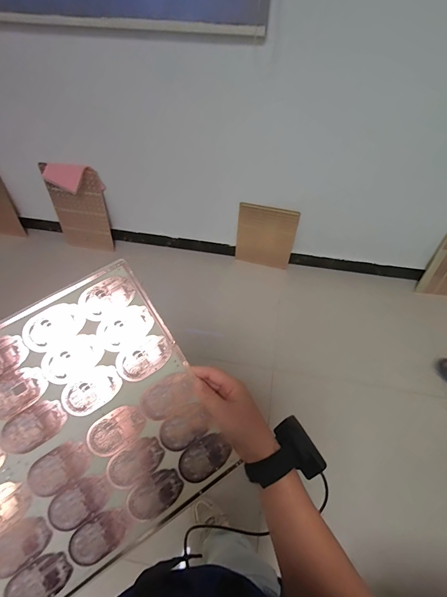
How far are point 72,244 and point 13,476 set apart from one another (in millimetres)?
1793

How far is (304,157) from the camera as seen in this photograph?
4.738 ft

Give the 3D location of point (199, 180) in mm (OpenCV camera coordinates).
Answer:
(-124, -600, 1564)

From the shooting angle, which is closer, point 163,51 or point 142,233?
point 163,51

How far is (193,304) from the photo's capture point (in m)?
2.002

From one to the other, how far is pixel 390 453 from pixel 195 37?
6.348ft

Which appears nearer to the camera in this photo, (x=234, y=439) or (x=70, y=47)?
(x=234, y=439)

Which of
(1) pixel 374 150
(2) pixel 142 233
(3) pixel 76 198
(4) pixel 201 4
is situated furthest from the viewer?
(2) pixel 142 233

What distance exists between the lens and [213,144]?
1.396 meters

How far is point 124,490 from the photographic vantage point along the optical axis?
362 millimetres

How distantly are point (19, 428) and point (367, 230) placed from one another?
1719 millimetres

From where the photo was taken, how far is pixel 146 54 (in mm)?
1160

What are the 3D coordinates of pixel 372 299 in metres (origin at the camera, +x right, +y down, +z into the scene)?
(0.871, 0.004, 1.786)

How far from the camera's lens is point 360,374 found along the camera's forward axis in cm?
175.9

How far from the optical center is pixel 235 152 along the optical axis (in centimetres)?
141.7

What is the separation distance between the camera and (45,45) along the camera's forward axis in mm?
1138

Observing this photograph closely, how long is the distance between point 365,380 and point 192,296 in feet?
3.758

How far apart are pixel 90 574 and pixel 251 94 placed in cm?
141.9

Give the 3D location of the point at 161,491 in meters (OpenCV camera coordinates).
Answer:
(-0.075, 0.234, 0.371)

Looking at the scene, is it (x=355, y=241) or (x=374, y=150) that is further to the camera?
(x=355, y=241)

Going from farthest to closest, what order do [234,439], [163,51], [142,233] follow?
1. [142,233]
2. [163,51]
3. [234,439]

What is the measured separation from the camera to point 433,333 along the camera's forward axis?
1574 millimetres

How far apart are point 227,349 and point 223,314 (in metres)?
0.227
